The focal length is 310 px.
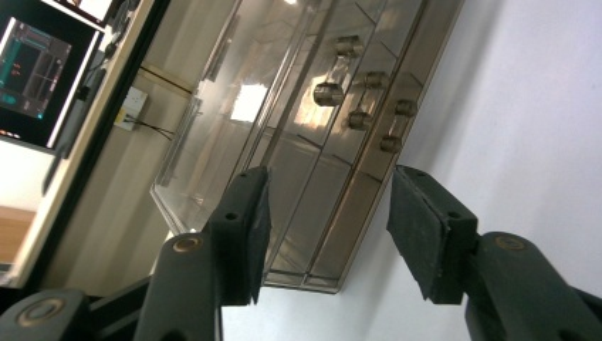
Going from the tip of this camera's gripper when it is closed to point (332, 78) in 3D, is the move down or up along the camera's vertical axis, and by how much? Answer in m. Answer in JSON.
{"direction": "up", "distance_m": 0.056}

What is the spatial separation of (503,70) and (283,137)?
138 mm

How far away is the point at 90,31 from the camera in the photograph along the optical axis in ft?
4.467

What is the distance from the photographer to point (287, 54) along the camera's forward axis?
15.0cm

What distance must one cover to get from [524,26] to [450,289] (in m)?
0.184

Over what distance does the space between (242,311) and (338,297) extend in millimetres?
105

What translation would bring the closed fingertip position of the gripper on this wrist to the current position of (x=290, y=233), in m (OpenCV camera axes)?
(-0.016, 0.028, 0.061)

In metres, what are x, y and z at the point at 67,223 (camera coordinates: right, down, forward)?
(-0.810, 0.184, 1.059)

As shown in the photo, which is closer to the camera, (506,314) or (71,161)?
(506,314)

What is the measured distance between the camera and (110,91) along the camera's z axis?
3.301ft

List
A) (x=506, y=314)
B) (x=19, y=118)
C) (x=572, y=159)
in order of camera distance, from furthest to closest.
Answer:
(x=19, y=118)
(x=572, y=159)
(x=506, y=314)

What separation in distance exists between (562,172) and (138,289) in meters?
0.181

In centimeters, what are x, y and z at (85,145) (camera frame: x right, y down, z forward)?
(-71.5, -8.3, 101.5)

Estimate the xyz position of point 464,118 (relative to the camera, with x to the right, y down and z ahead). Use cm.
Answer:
(10.0, -3.2, 18.8)

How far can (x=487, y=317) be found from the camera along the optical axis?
61 millimetres

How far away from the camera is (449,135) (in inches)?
7.54

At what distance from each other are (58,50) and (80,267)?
934 millimetres

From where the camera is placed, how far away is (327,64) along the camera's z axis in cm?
16.0

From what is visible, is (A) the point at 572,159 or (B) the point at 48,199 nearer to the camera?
(A) the point at 572,159

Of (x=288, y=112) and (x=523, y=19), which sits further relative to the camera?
(x=523, y=19)

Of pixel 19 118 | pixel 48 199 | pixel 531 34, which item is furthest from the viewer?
pixel 19 118

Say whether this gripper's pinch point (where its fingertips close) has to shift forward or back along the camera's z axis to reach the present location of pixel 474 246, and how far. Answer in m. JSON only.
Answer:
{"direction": "back", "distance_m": 0.044}

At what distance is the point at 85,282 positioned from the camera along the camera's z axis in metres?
1.127

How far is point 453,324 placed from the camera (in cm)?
15.7

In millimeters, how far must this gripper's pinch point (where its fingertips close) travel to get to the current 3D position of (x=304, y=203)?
63

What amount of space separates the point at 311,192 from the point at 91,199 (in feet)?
3.860

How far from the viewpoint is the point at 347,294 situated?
204 mm
